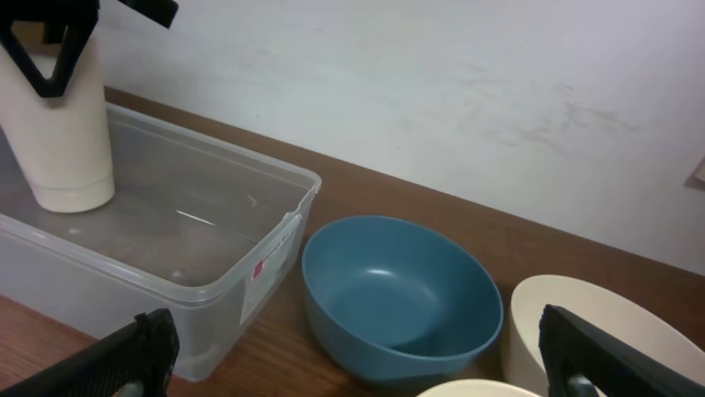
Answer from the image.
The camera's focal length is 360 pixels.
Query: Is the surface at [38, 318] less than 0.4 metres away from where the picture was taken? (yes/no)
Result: Yes.
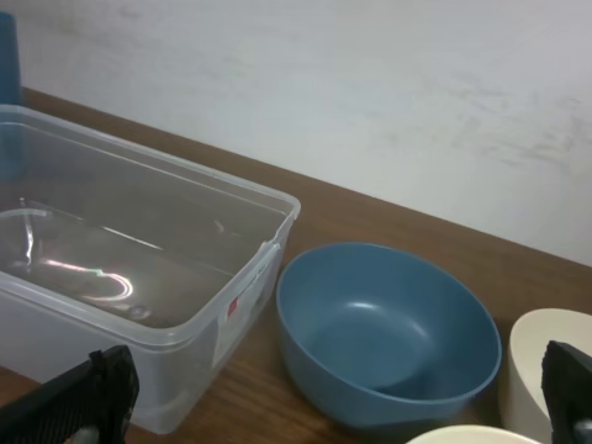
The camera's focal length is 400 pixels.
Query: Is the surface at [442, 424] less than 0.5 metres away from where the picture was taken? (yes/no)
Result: Yes.
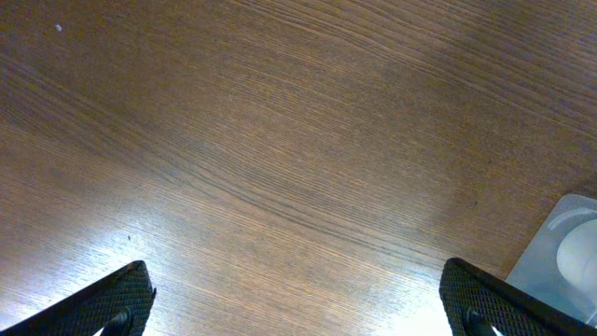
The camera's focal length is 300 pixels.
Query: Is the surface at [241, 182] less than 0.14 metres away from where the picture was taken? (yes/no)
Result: No.
